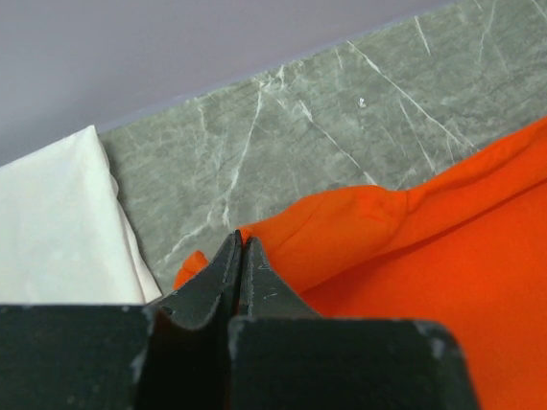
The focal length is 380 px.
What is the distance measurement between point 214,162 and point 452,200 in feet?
0.725

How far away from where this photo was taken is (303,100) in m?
0.410

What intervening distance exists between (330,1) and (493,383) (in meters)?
0.375

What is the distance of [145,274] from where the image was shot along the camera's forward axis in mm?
322

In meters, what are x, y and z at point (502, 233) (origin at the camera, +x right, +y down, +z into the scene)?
(0.185, 0.023, 0.308)

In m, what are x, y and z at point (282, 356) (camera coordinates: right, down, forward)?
(0.001, 0.013, 0.032)

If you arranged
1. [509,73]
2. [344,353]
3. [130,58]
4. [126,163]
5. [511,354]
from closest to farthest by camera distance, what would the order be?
[344,353], [511,354], [130,58], [126,163], [509,73]

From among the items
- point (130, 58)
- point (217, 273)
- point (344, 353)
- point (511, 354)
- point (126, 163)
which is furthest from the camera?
point (126, 163)

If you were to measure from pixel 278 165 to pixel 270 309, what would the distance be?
0.994 feet

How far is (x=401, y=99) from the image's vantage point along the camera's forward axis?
403mm

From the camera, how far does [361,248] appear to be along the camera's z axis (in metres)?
0.275

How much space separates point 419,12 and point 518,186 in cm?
26.3

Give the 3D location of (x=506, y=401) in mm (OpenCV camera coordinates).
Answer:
(157, 133, 257)

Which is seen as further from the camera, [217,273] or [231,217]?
[231,217]

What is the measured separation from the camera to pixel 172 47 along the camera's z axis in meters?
0.362

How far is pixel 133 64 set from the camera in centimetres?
35.9

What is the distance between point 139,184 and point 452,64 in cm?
36.4

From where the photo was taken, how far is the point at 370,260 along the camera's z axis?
11.17 inches

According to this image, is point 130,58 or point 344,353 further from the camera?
point 130,58

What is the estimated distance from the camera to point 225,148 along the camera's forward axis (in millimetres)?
388

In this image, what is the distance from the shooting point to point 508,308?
283 mm

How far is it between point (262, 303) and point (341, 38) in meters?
0.434
